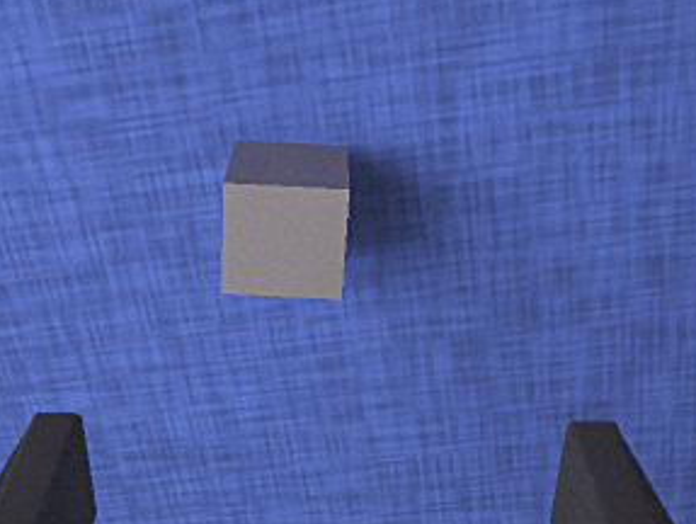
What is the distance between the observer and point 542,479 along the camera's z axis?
237 mm

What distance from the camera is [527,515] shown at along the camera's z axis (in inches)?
9.57

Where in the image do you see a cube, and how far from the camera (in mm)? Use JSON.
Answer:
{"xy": [284, 219], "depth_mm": 175}

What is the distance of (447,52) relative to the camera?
7.26 inches

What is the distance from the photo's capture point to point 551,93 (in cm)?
18.9

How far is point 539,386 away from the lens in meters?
0.224
